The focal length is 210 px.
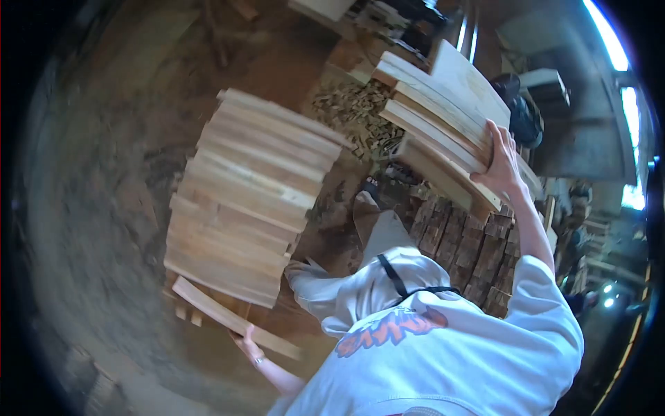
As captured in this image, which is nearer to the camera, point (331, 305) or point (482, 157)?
point (482, 157)

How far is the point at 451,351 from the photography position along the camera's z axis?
17.1 cm

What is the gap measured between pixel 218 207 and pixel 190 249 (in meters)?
0.19

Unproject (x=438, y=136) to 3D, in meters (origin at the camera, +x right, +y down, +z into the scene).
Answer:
(0.186, -0.136, 0.346)

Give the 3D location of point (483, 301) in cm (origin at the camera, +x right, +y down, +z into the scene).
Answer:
(61.2, 38.0, 67.3)

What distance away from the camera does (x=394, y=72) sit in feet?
1.04

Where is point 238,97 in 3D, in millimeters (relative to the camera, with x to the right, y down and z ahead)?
(-346, -395, 610)

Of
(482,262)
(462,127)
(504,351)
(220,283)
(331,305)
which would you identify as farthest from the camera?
(482,262)

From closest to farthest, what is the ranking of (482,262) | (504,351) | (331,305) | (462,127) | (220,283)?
(504,351), (462,127), (331,305), (220,283), (482,262)

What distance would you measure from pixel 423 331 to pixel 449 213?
0.95 meters

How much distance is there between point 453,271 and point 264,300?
34.18 inches

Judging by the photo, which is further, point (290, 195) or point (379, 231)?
point (379, 231)

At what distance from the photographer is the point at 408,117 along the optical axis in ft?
1.11

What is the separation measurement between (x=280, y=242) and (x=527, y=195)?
729 millimetres

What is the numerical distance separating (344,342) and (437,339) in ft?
0.53

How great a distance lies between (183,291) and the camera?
1.377ft

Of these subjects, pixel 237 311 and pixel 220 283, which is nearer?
pixel 220 283

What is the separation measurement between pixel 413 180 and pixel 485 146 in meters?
0.52

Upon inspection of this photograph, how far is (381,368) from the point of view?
0.20 m

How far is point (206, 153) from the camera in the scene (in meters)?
0.61

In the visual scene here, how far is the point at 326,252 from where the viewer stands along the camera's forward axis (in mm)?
1319

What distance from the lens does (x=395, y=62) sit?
1.019 feet

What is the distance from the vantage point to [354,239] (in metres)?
1.37
